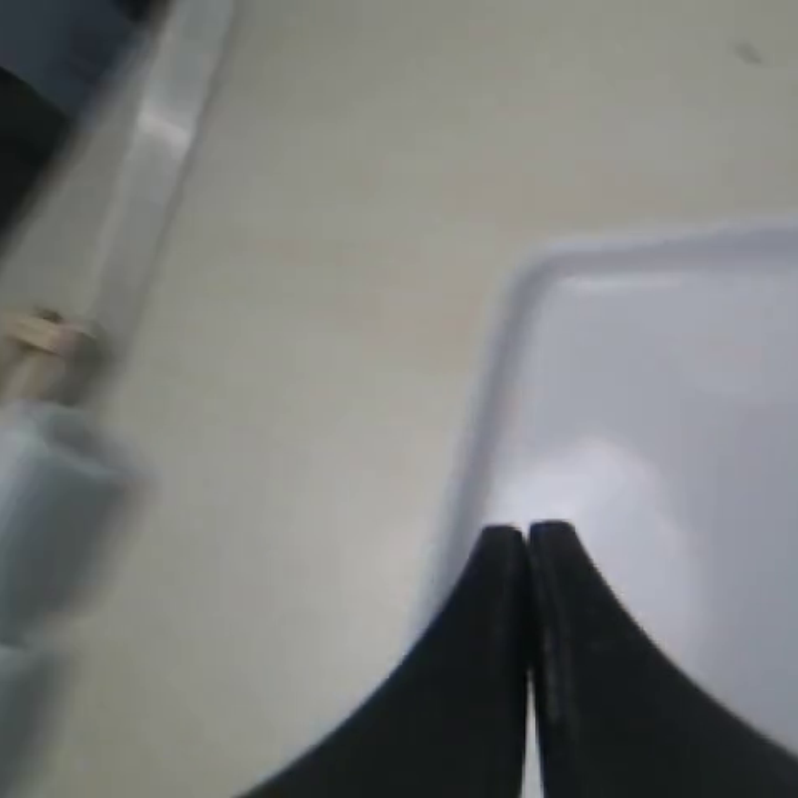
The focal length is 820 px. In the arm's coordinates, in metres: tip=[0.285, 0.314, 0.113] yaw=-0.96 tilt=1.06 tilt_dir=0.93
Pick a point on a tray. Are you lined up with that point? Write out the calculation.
Tray: at (788, 431)
Going straight down, the gripper lands at: (779, 761)
Error right in the picture ≈ 0.021 m
Error up in the picture ≈ 0.095 m
Picture right, in the arm's axes = (cos(yaw), sin(yaw)) = (cos(-0.96), sin(-0.96)) = (0.574, -0.819)
Picture up, in the arm's axes = (-sin(yaw), cos(yaw)) = (0.819, 0.574)
Move = error right · picture right + error up · picture up = 0.021 · (0.574, -0.819) + 0.095 · (0.819, 0.574) = (0.090, 0.037) m
Target = tip + move = (0.285, 0.314) + (0.090, 0.037) = (0.375, 0.351) m
Distance to move = √(0.090² + 0.037²) = 0.097 m
Lined up (within 0.02 m)? 0.097 ≥ 0.02, so no
